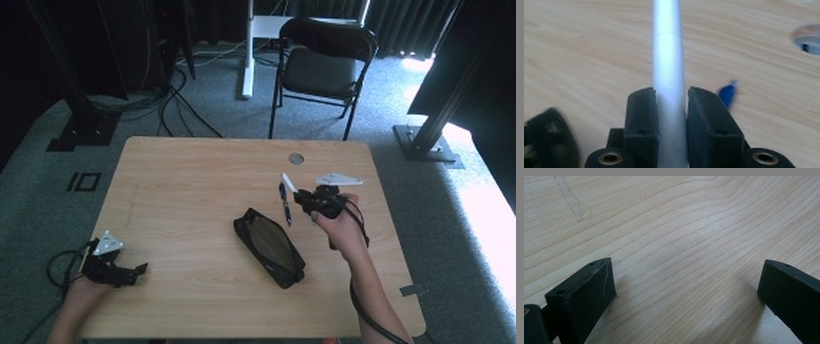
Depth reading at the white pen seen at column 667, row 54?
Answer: Approximately 11.9 cm.
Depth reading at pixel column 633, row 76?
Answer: Approximately 30.6 cm.
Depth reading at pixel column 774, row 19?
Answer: Approximately 35.1 cm.
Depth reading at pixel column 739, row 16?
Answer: Approximately 36.0 cm.
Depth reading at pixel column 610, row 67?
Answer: Approximately 31.6 cm.
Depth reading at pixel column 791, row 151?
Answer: Approximately 24.2 cm.
